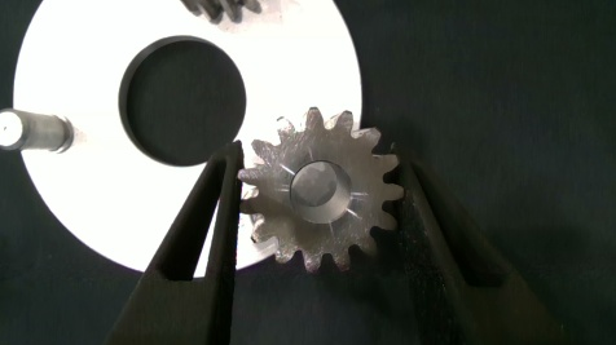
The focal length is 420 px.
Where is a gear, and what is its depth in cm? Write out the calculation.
Position in the image: (324, 190)
Endpoints: (315, 108), (326, 253)
Apparent span = √((326 - 315)² + (253 - 108)²) = 145 px
Real span ≈ 3.6 cm
Depth = focal length × real span / apparent span = 420 × 3.6 / 145 = 10.4 cm
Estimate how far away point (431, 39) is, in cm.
16.1
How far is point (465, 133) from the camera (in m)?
0.162
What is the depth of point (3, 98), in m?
0.174
